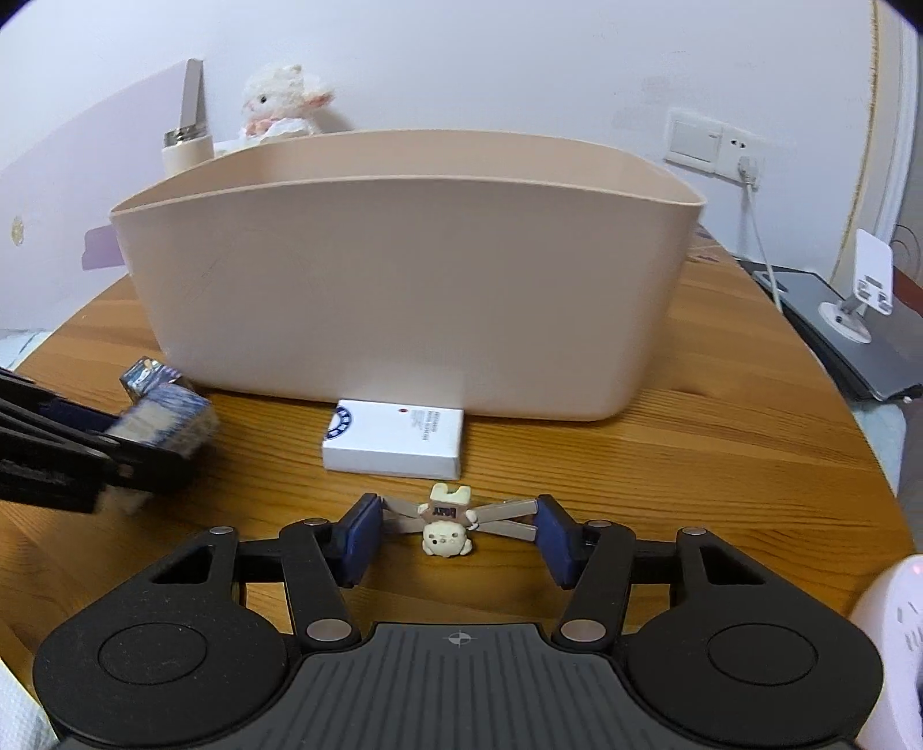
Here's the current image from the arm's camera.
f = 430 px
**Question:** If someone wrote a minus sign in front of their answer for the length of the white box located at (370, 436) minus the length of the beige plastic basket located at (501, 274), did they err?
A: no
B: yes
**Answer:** A: no

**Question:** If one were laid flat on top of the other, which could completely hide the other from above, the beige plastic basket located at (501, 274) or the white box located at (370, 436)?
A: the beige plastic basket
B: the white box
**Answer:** A: the beige plastic basket

